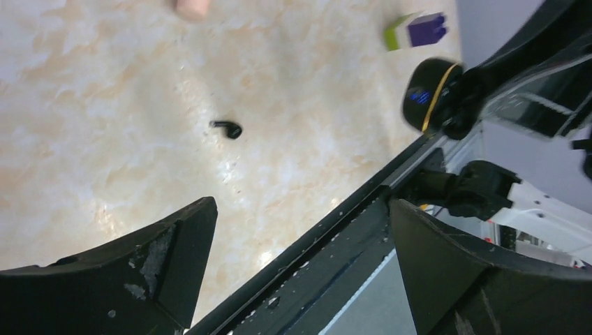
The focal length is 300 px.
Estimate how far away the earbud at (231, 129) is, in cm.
30.0
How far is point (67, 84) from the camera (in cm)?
22.7
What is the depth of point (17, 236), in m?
0.220
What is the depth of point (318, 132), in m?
0.400
